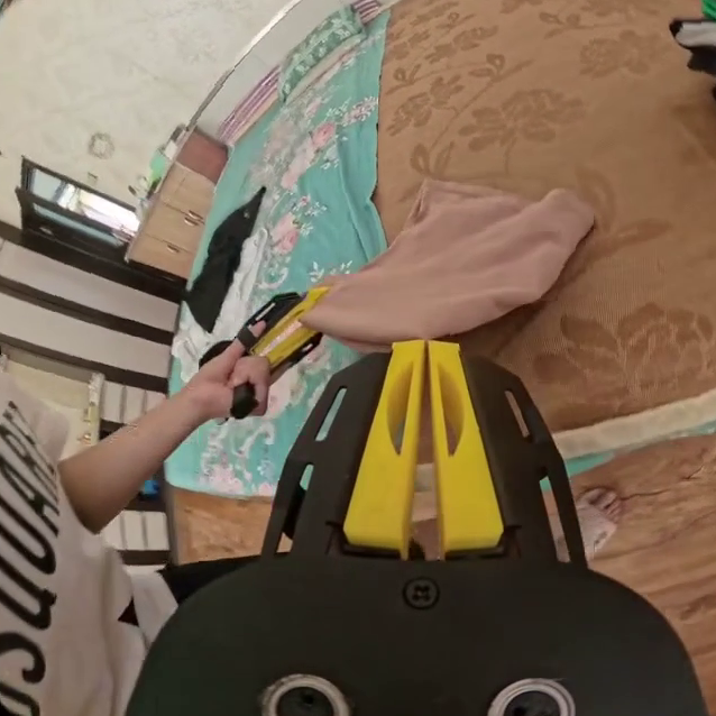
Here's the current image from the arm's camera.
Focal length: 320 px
Let me know the depth of the spot at (x=642, y=367). (in millimetres) Answer in JSON.

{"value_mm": 236}

What's the depth of the spot at (x=237, y=158) in this frame (millimetres)? Answer in JSON.

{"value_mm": 1750}

camera to the spot at (x=576, y=389) distance pls
(in millimetres) Answer in JSON.

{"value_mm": 283}

What depth does the camera see the spot at (x=274, y=137) at (millimetres)? Answer in JSON.

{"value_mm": 1348}

is the spot at (x=253, y=253) nearer to camera compared to the spot at (x=462, y=70)
Answer in JSON.

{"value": false}

